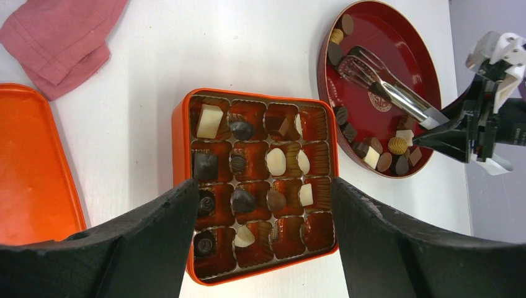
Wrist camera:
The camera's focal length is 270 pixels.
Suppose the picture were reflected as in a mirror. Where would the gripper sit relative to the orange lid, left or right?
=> left
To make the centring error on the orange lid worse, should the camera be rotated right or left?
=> right
